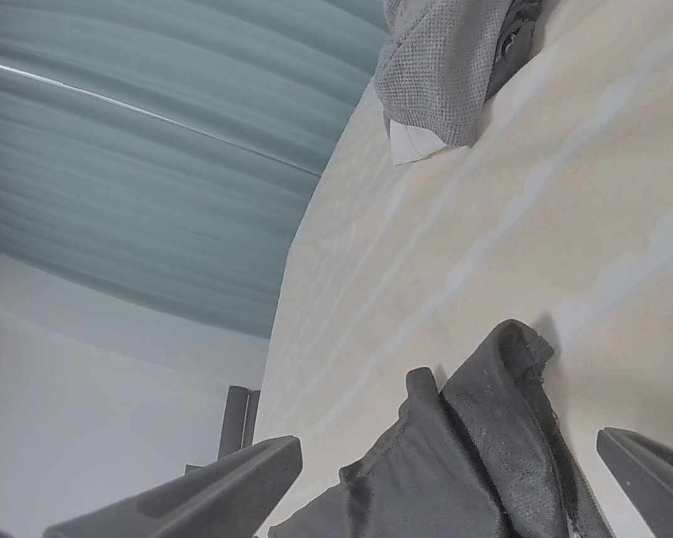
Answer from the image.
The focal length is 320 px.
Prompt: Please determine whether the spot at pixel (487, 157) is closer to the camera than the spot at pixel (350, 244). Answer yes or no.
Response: yes

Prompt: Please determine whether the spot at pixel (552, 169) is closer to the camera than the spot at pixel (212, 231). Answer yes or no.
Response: yes

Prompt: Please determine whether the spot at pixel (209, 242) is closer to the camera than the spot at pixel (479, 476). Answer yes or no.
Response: no

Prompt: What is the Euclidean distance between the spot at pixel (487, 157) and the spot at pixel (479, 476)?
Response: Straight line: 0.192 metres.

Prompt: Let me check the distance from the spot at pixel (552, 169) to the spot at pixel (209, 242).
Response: That's roughly 2.206 metres.

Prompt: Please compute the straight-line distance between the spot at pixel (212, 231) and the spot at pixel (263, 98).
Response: Roughly 0.905 metres.

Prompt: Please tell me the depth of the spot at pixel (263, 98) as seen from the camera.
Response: Close to 1.486 metres.

